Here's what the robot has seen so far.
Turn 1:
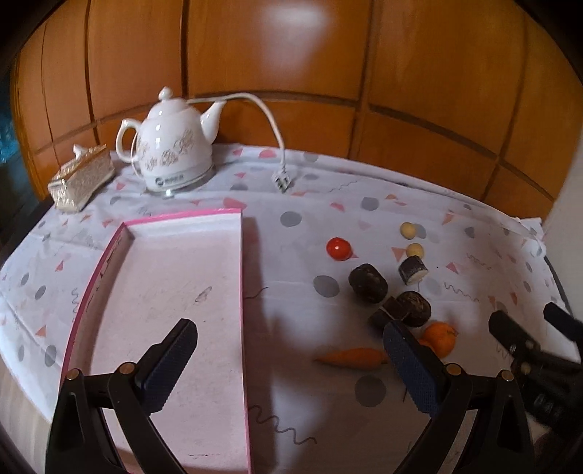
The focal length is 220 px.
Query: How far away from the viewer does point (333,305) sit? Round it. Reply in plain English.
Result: The distance from the camera to point (333,305) is 9 inches.
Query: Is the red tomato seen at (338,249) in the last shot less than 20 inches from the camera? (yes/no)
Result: Yes
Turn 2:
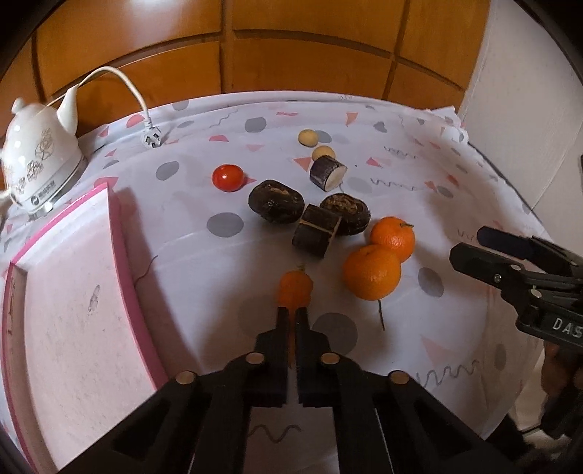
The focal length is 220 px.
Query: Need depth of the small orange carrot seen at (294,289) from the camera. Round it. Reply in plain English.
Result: From the viewpoint of this photo, the small orange carrot seen at (294,289) is 5 inches away.
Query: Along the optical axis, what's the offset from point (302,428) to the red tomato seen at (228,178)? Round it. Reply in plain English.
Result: The red tomato seen at (228,178) is farther from the camera than point (302,428) by 4 inches.
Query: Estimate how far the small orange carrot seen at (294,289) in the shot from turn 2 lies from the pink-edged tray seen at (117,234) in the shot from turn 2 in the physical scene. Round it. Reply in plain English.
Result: distance from the pink-edged tray seen at (117,234) in the shot from turn 2 to the small orange carrot seen at (294,289) in the shot from turn 2 is roughly 6 inches
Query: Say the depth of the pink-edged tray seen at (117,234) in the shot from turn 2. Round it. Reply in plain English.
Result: The distance between the lens and the pink-edged tray seen at (117,234) in the shot from turn 2 is 6 inches.
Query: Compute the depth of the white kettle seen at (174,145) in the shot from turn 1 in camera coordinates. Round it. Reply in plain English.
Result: Along the camera's viewing axis, the white kettle seen at (174,145) in the shot from turn 1 is 12 inches out.
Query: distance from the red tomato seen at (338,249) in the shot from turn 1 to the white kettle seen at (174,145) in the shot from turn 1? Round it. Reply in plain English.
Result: The distance from the red tomato seen at (338,249) in the shot from turn 1 to the white kettle seen at (174,145) in the shot from turn 1 is 12 inches.
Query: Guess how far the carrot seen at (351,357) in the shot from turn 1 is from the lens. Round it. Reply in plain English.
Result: The carrot seen at (351,357) in the shot from turn 1 has a depth from the camera of 7 inches.
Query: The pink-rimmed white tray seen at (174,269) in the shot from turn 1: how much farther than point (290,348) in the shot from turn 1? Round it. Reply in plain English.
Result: Seen from the camera, the pink-rimmed white tray seen at (174,269) in the shot from turn 1 lies further off than point (290,348) in the shot from turn 1 by about 2 inches.
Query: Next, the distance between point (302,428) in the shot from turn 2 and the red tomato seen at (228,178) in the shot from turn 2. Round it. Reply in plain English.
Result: Point (302,428) in the shot from turn 2 and the red tomato seen at (228,178) in the shot from turn 2 sit about 8 inches from each other.
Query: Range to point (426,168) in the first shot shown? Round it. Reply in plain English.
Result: The depth at point (426,168) in the first shot shown is 16 inches.
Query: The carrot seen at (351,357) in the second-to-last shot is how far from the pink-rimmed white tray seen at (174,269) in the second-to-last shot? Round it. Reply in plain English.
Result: Going straight from the pink-rimmed white tray seen at (174,269) in the second-to-last shot to the carrot seen at (351,357) in the second-to-last shot covers 8 inches.
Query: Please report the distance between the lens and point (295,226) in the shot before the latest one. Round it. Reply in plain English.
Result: The estimated depth of point (295,226) in the shot before the latest one from the camera is 12 inches.
